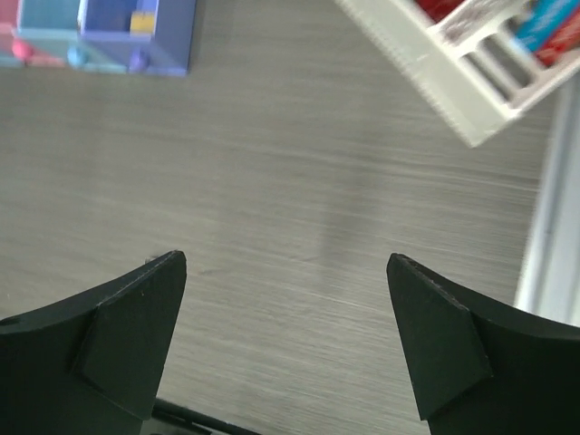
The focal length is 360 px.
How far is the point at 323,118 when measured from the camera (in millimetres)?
352

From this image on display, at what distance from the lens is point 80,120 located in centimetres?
41.1

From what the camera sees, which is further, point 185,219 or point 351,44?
point 185,219

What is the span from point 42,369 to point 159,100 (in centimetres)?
37.5

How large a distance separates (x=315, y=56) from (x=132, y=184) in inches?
9.47

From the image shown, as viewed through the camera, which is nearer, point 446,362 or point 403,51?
point 446,362

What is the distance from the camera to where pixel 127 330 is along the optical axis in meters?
0.096

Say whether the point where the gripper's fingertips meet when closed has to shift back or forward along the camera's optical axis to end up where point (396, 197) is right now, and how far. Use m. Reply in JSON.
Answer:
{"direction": "forward", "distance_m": 0.186}

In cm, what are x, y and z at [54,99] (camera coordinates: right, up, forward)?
(-28.3, 14.1, 41.9)

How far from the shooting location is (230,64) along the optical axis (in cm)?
37.4

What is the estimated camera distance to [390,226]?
0.336 meters

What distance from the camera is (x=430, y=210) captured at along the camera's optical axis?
329mm

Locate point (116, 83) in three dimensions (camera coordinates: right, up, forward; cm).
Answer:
(-20.0, 15.2, 40.2)

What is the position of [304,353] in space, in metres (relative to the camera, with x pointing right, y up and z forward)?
(0.013, -0.136, 0.350)

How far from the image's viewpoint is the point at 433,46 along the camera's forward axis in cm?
25.5

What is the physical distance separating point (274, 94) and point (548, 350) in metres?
0.345

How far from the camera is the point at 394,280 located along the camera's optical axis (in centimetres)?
14.0

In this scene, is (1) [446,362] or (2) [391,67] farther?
(2) [391,67]

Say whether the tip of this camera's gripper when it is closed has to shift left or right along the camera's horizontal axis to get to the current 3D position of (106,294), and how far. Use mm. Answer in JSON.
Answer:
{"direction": "left", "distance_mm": 46}

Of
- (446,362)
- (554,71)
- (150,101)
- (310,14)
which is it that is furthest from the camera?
(150,101)

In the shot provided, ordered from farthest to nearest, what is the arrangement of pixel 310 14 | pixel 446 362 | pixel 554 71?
pixel 310 14 → pixel 554 71 → pixel 446 362

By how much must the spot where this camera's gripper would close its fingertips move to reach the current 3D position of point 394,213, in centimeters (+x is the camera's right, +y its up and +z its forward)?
(10.0, 2.1, 18.6)

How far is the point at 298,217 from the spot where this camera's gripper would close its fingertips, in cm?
20.7

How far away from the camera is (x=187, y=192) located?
1.250ft

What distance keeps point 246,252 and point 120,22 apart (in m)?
0.277

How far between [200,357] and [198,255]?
0.108 metres

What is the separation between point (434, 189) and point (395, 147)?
2.12 inches
